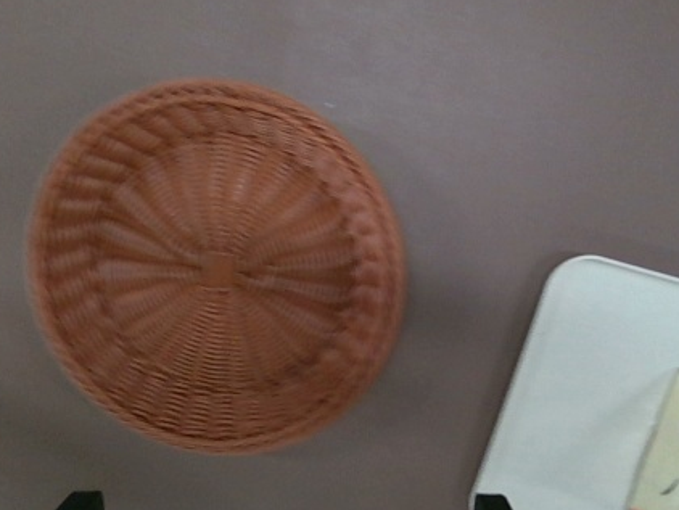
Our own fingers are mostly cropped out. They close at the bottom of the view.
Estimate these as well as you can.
**Question:** The tray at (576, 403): still ahead of the fingertips after they advance 0.28 m in the direction they face? Format: JSON
**Answer:** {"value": true}

**Question:** how far sideways is the tray from the tool tip
[m] Round it. Format: JSON Count right as positive.
**Answer:** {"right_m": 0.22}

**Question:** How far to the left or right of where the gripper is pointing is the basket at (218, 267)? [m] Round it. Format: JSON Use signs: + is right.
**Answer:** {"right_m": -0.09}

**Question:** In the eye-in-hand camera, how far vertically is the basket from the gripper's approach line? [m] Round it. Format: JSON Count down as positive.
**Answer:** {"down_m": -0.02}

**Question:** Estimate how much forward motion is left before the fingertips draw level with the basket. [m] Round it. Format: JSON
**Answer:** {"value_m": 0.36}

